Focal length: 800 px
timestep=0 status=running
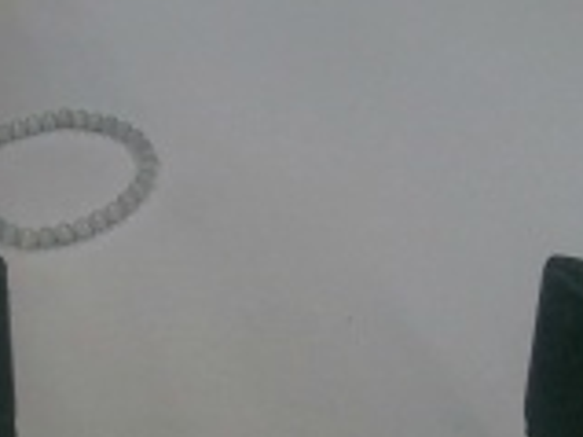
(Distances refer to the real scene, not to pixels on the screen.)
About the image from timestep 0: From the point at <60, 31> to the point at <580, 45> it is 215 millimeters.
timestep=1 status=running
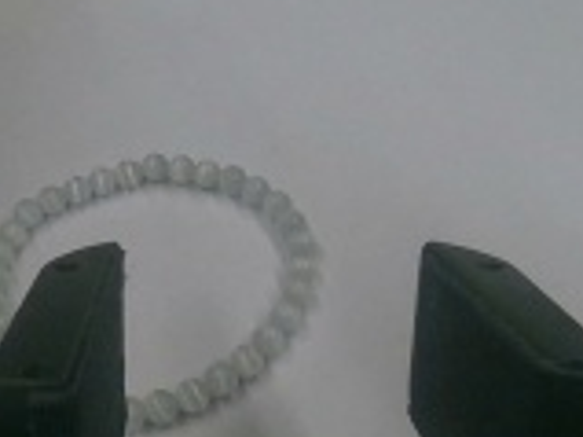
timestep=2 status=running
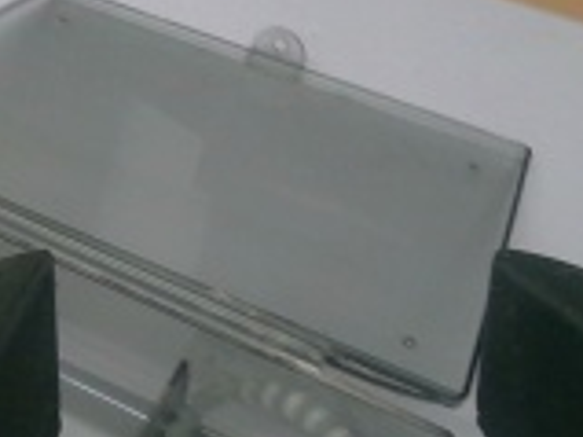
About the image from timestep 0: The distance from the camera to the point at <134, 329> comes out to 226 millimeters.
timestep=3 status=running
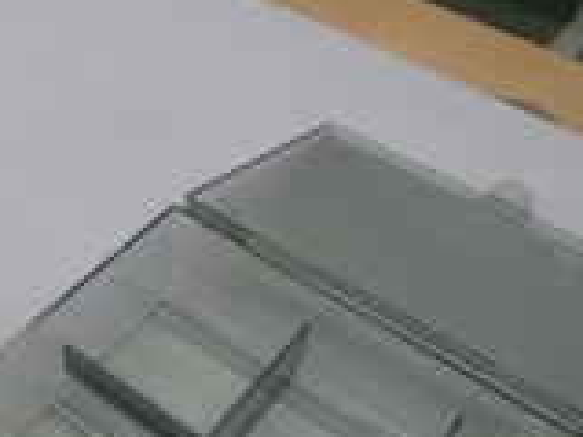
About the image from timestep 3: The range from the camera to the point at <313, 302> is 273 millimeters.
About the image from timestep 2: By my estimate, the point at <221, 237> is 236 millimeters from the camera.
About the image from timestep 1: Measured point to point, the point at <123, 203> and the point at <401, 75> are 74 millimeters apart.
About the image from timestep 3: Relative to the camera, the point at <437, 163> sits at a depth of 390 millimeters.
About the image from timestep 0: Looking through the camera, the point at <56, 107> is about 289 millimeters away.
